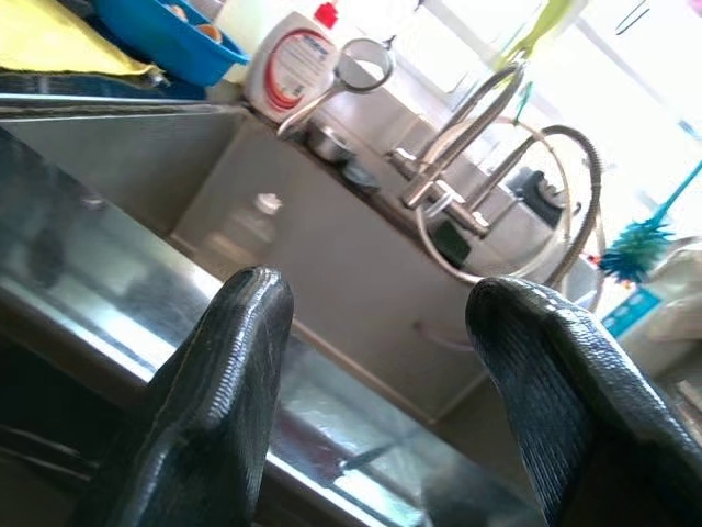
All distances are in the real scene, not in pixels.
### Find the distance between the spot at 87,100 and the spot at 428,98. Round it. Don't use digits.
fifty-one centimetres

### Find out if the spot at 179,21 is farther than 80 centimetres from the camera
no

### How far back from the lens is the spot at 428,98? Round it. Don't use digits.
sixty-eight centimetres

### Let me know the depth of the spot at 87,100. Round it. Don't use digits.
twenty-eight centimetres

### From the spot at 252,133, how far is the spot at 179,21? Round it. Don't use digits.
nineteen centimetres

